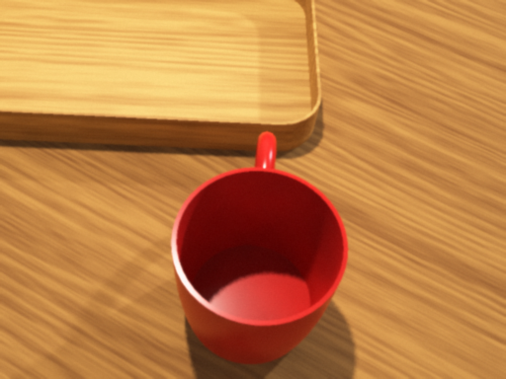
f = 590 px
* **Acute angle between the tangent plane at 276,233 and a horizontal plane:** 84°
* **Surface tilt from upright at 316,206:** 0°
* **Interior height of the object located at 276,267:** 0.07m
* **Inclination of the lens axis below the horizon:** 57°
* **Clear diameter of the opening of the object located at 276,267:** 0.08m
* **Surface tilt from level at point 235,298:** 0°
